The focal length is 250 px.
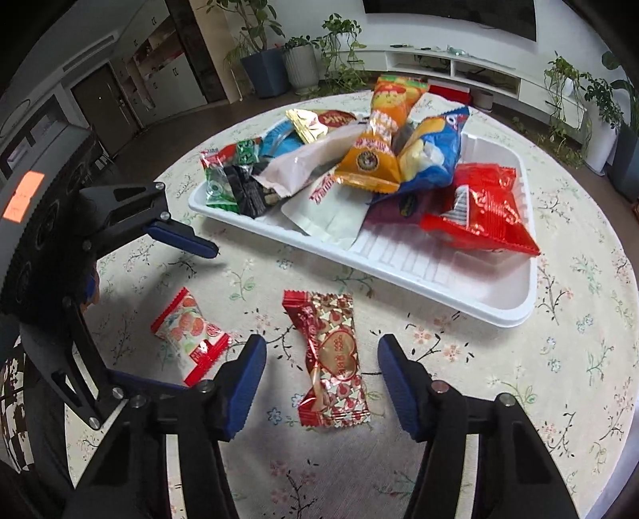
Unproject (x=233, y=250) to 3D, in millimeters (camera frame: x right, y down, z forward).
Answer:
(-71, -21, 190)

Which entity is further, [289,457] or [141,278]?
[141,278]

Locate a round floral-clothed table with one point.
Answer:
[559,359]

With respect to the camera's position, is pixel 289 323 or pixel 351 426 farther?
pixel 289 323

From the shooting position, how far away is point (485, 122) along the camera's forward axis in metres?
0.24

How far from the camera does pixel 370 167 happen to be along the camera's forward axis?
0.450 feet

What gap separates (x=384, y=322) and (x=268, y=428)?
91 millimetres

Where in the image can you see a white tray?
(419,276)

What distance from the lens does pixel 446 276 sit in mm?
142

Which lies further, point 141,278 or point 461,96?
point 461,96

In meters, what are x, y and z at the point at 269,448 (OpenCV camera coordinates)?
(-0.028, 0.094, 0.109)

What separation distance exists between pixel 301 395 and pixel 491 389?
108 millimetres

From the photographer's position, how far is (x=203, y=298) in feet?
0.57

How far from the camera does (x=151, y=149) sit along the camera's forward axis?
2.11 meters

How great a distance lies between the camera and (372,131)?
131 mm

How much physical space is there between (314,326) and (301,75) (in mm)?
2291

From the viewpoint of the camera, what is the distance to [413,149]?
13.1cm

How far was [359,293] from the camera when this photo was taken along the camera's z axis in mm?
149

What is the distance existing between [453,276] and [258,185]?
0.527 ft
